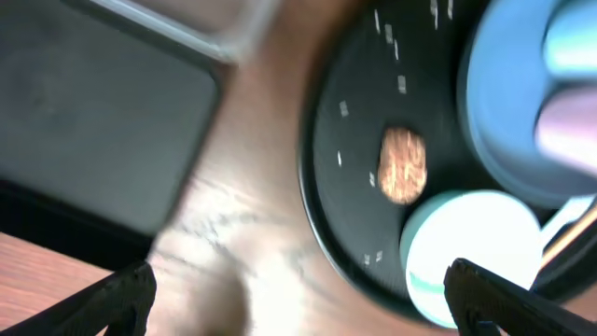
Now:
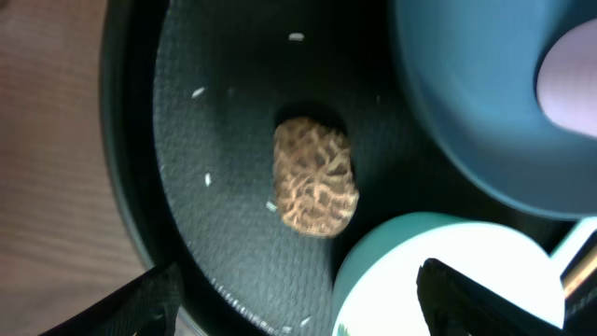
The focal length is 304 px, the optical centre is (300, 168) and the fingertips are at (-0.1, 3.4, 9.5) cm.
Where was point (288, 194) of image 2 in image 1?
[390, 174]
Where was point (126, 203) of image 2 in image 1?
[301, 174]
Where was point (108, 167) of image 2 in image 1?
[296, 150]
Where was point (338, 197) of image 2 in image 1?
[416, 179]
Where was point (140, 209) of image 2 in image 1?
[306, 179]
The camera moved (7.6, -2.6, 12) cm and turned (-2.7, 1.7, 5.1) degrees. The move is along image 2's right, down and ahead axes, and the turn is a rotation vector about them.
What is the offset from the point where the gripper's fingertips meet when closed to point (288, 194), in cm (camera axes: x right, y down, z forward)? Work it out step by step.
Same point in image 1: (390, 174)
Lens distortion: small
With the camera's turn undone = (390, 174) rotated by (2.7, -1.7, -5.1) degrees = (380, 152)
Parallax in x = 380 - 288 = 92 px
Pixels from centre = 380 - 300 = 80 px
Depth = (focal length × move right - pixels from centre × move ahead) / parallax = (304 × 7.6 - 80 × 12) / 92 = (2310.4 - 960) / 92 = 1350.4 / 92 = 14.7 cm
Right of the camera = (x - centre x) × depth / focal length = (288 - 300) × 14.7 / 304 = -0.6 cm
Down from the camera = (y - centre y) × depth / focal length = (194 - 168) × 14.7 / 304 = 1.3 cm
Offset = (right, down, depth) - fingertips = (-0.6, 1.3, 14.7) - (-0.1, 3.4, 9.5) = (-0.5, -2.1, 5.2) cm
Between the fingers? no
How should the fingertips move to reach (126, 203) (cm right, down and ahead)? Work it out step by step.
Same point in image 1: (301, 174)
Lens distortion: small
With the camera's turn undone = (301, 174) rotated by (2.7, -1.7, -5.1) degrees = (292, 160)
Parallax in x = 292 - 126 = 166 px
Pixels from centre = 292 - 300 = -8 px
Depth = (focal length × move right - pixels from centre × move ahead) / parallax = (304 × 7.6 - (-8) × 12) / 166 = (2310.4 - (-96)) / 166 = 2406.4 / 166 = 14.5 cm
Right of the camera = (x - centre x) × depth / focal length = (126 - 300) × 14.5 / 304 = -8.3 cm
Down from the camera = (y - centre y) × depth / focal length = (203 - 168) × 14.5 / 304 = 1.7 cm
Offset = (right, down, depth) - fingertips = (-8.3, 1.7, 14.5) - (-0.1, 3.4, 9.5) = (-8.2, -1.7, 5.0) cm
Between the fingers? no
